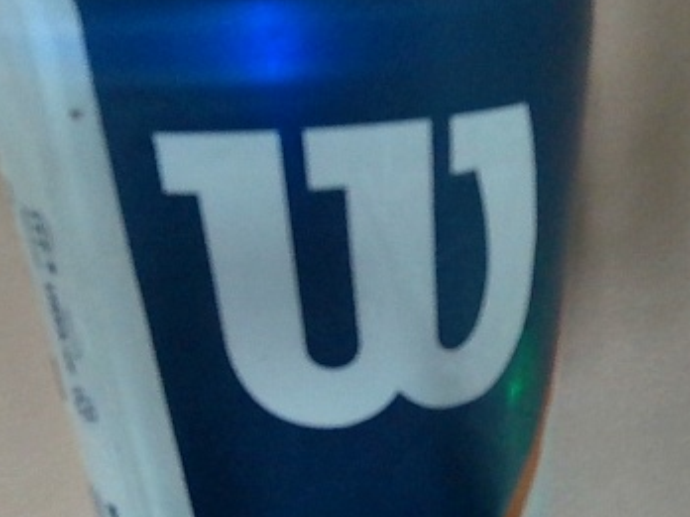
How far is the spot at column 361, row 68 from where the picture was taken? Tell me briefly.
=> About 69 mm from the camera.
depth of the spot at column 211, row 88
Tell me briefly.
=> 70 mm, roughly.
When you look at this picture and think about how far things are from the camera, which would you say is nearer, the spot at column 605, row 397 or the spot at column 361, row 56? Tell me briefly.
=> The spot at column 361, row 56, I think.
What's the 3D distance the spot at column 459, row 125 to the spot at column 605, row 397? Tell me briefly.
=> 117 mm
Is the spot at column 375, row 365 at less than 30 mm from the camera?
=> No
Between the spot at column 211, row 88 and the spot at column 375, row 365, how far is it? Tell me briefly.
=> 32 mm or so.
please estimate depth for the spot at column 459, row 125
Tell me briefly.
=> Roughly 74 mm from the viewpoint.
